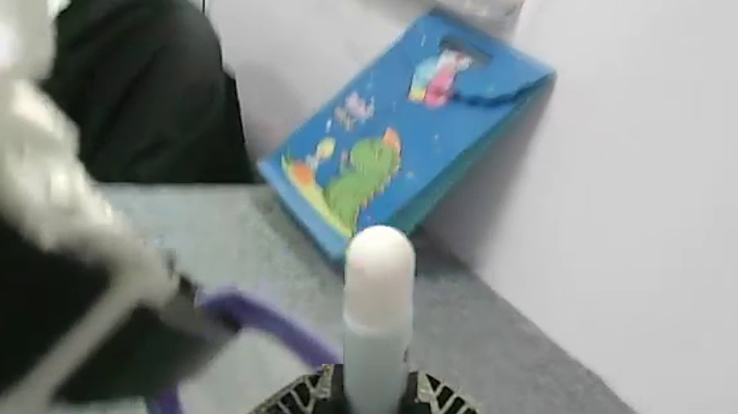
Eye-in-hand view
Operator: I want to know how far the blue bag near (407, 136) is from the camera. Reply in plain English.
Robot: The depth of the blue bag near (407, 136) is 0.555 meters.
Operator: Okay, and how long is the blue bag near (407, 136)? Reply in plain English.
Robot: Measured along its longest side, the blue bag near (407, 136) is about 0.251 meters.
